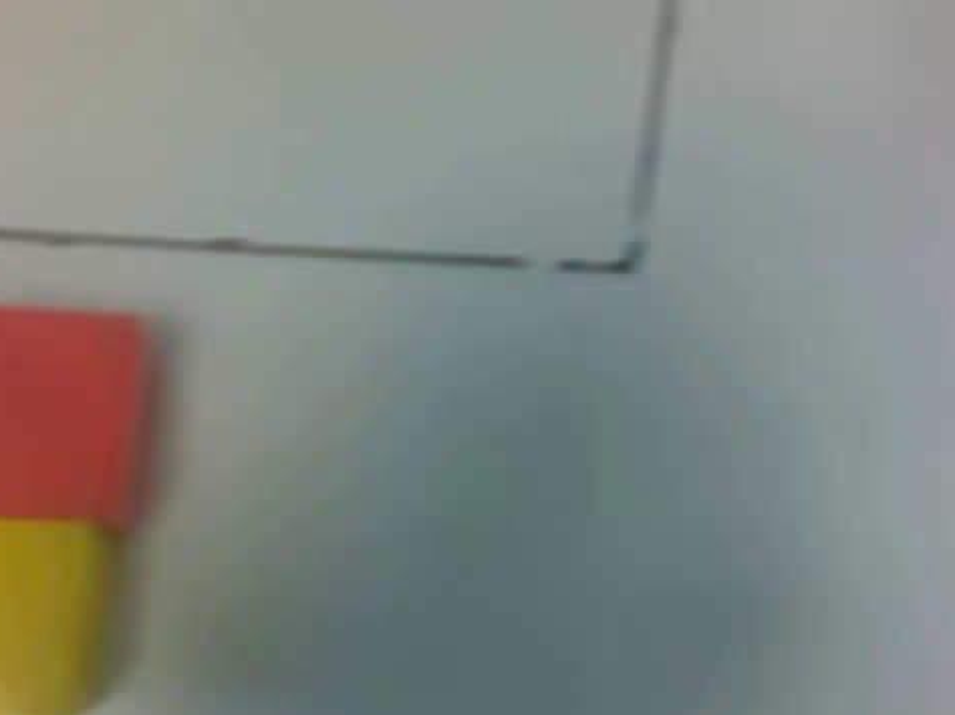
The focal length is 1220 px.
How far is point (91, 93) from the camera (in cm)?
28.5
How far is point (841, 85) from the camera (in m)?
0.300
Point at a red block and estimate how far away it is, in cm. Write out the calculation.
Location: (31, 393)
Edges: (19, 517), (35, 308)
Span in pixels = √((35 - 19)² + (517 - 308)²) = 210 px
Actual span ≈ 4.3 cm
Distance from the camera = focal length × actual span / span in pixels = 1220 × 4.3 / 210 = 25.0 cm
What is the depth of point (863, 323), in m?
0.291
